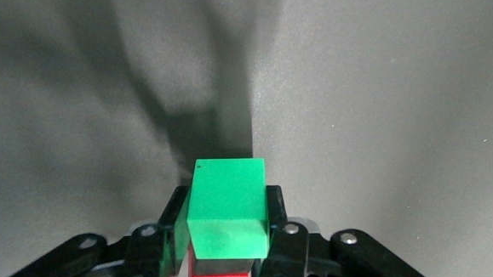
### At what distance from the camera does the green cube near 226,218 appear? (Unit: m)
about 0.138 meters

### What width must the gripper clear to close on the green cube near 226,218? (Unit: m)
about 0.033 meters

